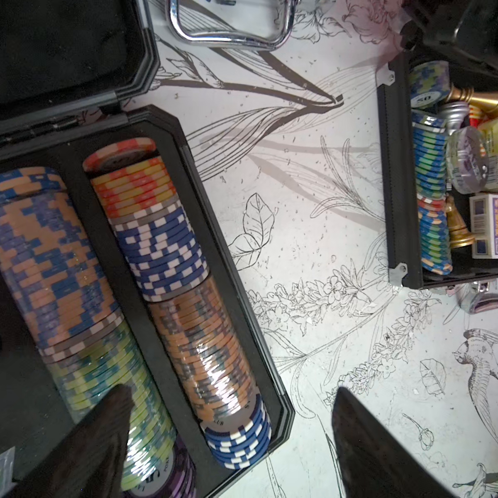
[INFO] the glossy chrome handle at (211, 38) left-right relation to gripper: Left
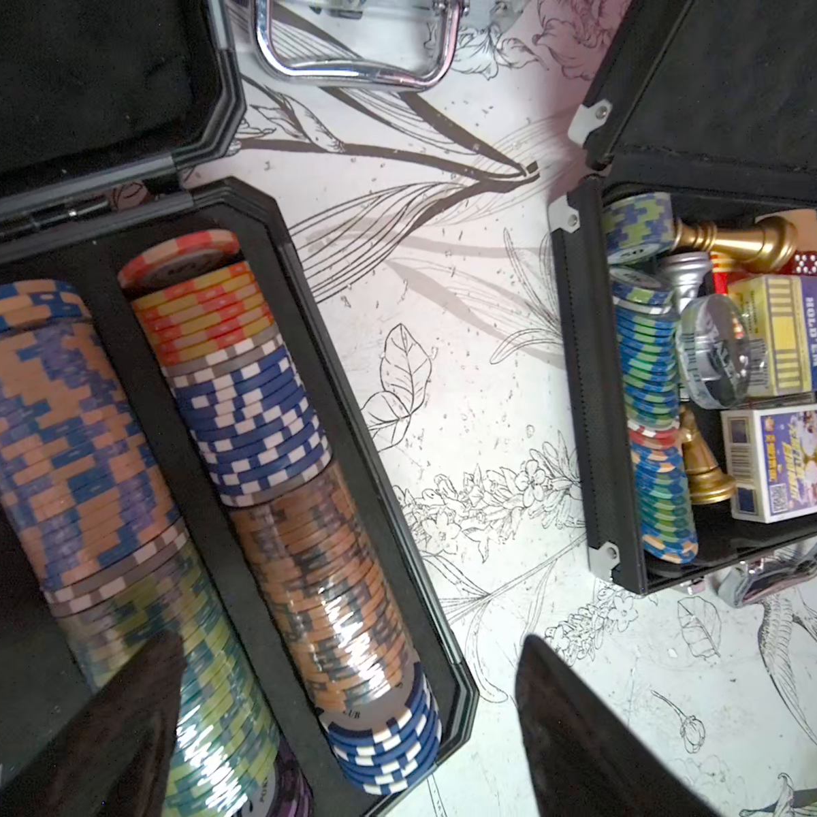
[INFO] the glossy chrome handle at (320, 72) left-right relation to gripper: Left
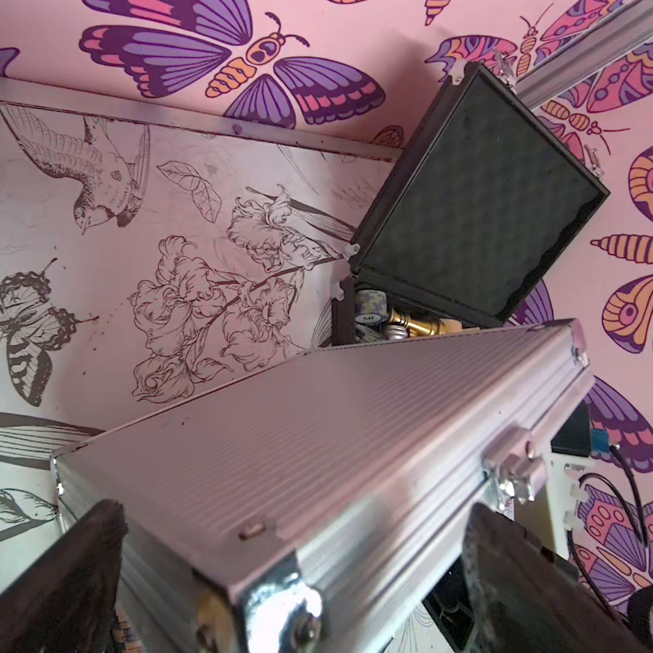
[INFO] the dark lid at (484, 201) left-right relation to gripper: Right
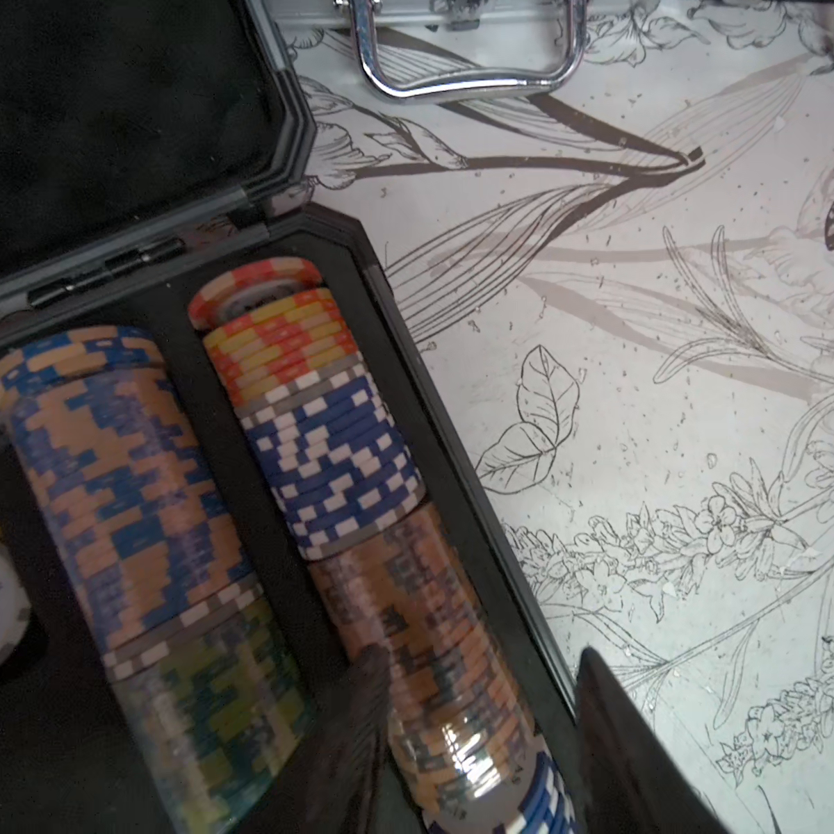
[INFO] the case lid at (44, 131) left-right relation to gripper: Left
